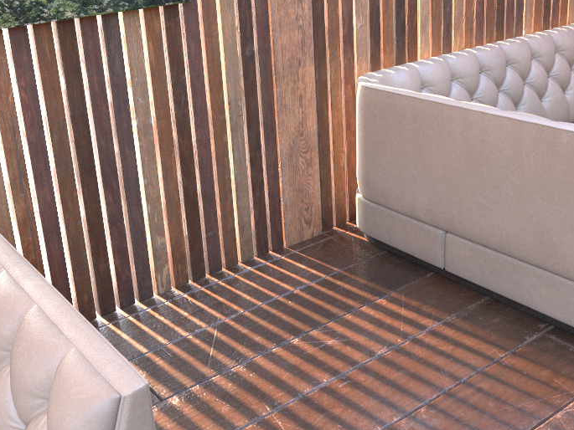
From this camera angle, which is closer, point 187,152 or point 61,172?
point 61,172

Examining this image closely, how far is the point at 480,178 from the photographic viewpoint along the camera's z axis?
317 cm

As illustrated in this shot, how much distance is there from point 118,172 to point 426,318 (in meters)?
1.49

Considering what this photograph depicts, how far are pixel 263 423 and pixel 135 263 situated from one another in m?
1.09

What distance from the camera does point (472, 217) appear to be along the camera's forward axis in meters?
3.27

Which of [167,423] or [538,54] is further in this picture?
[538,54]

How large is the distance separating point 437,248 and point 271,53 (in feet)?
3.99

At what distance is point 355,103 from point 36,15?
1814mm

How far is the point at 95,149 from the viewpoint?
3156 mm

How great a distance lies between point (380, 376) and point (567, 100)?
8.64ft

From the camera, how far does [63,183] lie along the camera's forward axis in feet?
10.1

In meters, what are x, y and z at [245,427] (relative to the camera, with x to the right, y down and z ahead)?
(-0.14, 0.74, 2.66)

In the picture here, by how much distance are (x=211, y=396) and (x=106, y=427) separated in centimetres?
142

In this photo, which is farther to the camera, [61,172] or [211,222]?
[211,222]

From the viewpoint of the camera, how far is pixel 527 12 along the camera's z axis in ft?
15.3

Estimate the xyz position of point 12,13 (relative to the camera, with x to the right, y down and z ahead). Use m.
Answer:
(-1.02, -0.75, 2.69)

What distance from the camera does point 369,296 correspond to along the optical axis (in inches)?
135

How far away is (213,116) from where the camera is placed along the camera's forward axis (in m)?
3.45

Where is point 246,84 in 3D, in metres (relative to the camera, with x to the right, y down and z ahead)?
(-0.19, -0.62, 3.51)

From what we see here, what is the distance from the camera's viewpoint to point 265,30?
3482mm

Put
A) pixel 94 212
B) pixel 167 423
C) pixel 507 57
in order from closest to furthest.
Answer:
pixel 167 423 → pixel 94 212 → pixel 507 57

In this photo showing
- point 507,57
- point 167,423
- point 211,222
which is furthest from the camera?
point 507,57

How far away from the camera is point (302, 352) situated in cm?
305
